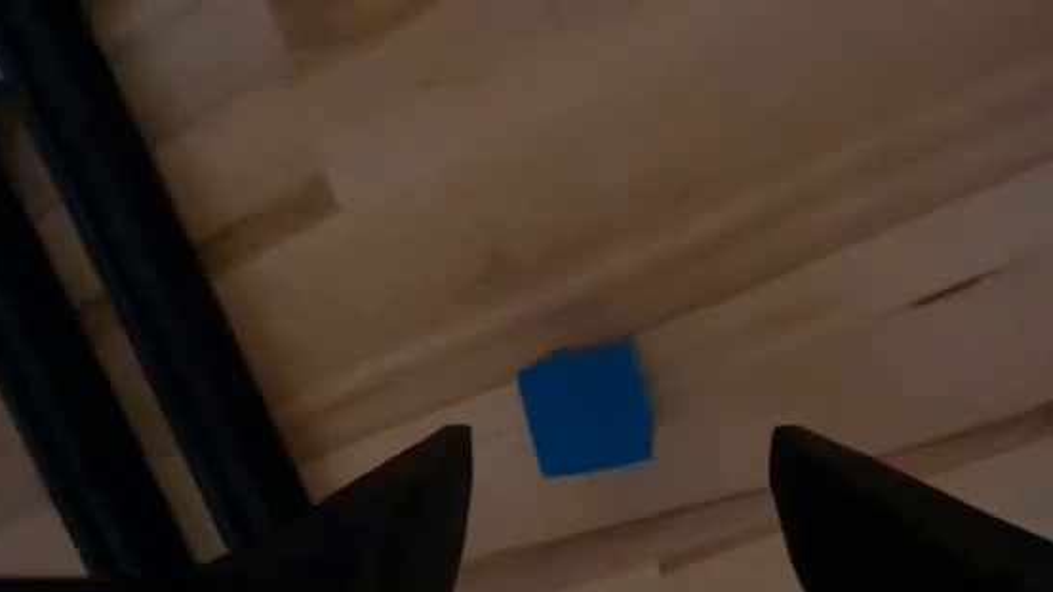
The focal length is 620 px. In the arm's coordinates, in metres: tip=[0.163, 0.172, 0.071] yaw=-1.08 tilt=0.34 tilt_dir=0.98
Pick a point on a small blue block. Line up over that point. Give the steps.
Small blue block: pixel (587, 408)
Where the gripper would land: (643, 413)
Offset right in the image ≈ -0.014 m
Offset up in the image ≈ 0.001 m
Image right, in the arm's axes = (cos(yaw), sin(yaw)) = (cos(-1.08), sin(-1.08)) = (0.471, -0.882)
Image up, in the arm's axes = (-sin(yaw), cos(yaw)) = (0.882, 0.471)
Move = offset right × image right + offset up × image up = -0.014 × (0.471, -0.882) + 0.001 × (0.882, 0.471) = (-0.006, 0.013) m
Goal = tip + move = (0.163, 0.172) + (-0.006, 0.013) = (0.157, 0.185) m
Length of the move = √((-0.006)² + 0.013²) = 0.014 m
Lined up before moving (within 0.02 m)? 0.014 < 0.02, so yes
